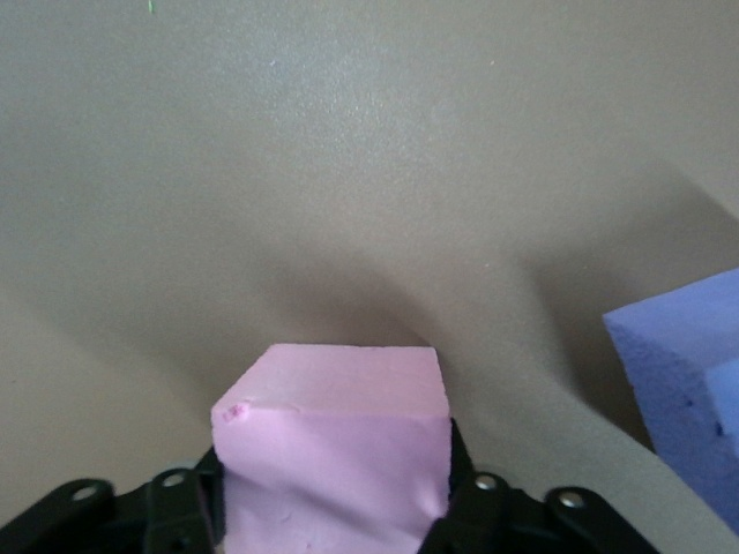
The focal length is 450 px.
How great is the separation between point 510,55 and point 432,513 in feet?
0.482

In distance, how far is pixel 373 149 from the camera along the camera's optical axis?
0.163m

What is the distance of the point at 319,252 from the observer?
17.1 cm

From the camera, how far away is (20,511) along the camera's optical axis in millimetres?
204

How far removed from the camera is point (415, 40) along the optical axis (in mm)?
156

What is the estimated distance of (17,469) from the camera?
20.1 cm

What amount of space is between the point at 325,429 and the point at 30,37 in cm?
18.6

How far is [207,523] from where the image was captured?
0.090 meters

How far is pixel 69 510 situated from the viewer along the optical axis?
9.8cm

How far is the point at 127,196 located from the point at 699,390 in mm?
199

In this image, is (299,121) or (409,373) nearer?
(409,373)

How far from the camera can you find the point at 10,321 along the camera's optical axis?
190 mm

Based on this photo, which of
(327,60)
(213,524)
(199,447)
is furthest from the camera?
(199,447)

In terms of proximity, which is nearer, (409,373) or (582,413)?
(409,373)

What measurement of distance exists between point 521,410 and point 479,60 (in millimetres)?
129

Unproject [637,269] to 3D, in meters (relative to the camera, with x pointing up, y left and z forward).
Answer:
(0.004, -0.095, 0.159)

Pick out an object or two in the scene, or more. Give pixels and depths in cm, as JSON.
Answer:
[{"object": "pink cube", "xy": [335, 456], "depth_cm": 11.8}]

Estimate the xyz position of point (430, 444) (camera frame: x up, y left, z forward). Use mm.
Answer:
(-42, -15, 115)
